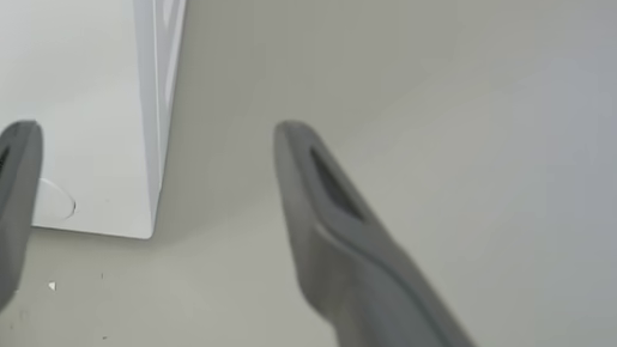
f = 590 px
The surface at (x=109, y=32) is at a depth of 10.4 in.
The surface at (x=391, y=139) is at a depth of 23.9 in.
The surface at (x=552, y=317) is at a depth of 21.4 in.
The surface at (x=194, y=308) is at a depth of 19.4 in.
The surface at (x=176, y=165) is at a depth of 21.8 in.
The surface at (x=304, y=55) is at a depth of 25.6 in.
